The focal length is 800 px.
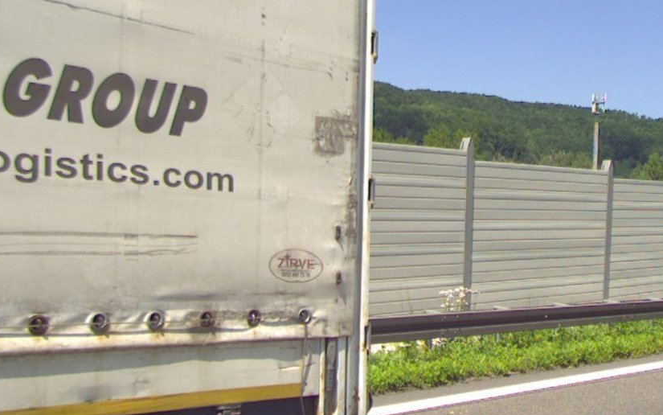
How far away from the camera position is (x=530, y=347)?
34.1ft

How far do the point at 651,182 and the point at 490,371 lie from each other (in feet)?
27.9

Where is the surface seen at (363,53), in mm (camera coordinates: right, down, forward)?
(139, -620, 3384)

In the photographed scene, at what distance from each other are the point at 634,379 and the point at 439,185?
4381 mm

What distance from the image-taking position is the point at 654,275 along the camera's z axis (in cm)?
1626

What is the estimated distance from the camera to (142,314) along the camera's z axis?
2.77 m

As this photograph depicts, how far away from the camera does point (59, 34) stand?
2.67 metres

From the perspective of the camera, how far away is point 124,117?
273cm

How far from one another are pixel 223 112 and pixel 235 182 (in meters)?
0.24

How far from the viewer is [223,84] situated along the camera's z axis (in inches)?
114

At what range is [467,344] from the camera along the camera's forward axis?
10200mm

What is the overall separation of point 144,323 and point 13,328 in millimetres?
426

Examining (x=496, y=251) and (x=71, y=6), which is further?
(x=496, y=251)

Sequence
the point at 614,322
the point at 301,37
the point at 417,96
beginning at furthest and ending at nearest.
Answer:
the point at 614,322 > the point at 417,96 > the point at 301,37

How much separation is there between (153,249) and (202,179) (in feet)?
0.99

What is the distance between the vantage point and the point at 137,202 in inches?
108

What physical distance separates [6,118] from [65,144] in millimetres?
191

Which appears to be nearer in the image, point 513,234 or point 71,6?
point 71,6

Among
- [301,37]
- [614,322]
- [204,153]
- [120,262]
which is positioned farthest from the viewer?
[614,322]

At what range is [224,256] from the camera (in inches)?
117

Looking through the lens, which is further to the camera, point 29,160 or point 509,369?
point 509,369

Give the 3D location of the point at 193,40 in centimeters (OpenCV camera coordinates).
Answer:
(-49, -57, 293)

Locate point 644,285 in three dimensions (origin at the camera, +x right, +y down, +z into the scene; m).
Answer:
(6.46, 1.54, 16.02)
